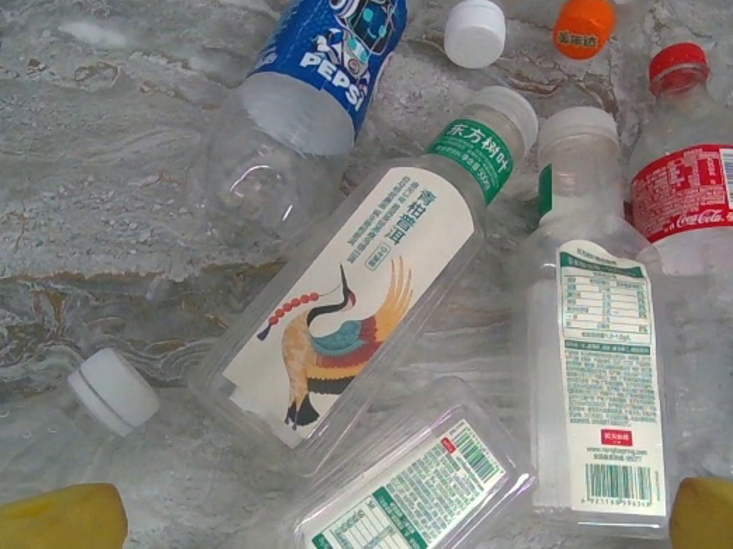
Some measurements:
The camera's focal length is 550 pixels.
From the viewpoint of someone standing in front of the camera but facing away from the lens, on which side, left or right, does the red-capped Coca-Cola bottle seen at 700,195 sit relative to the blue-labelled bottle seen at 266,172?
Right.

If the arm must grab whichever item is horizontally nearer the left edge of the image, which does it take, the red-capped Coca-Cola bottle seen at 700,195 or the blue-labelled bottle seen at 266,172?
The blue-labelled bottle.

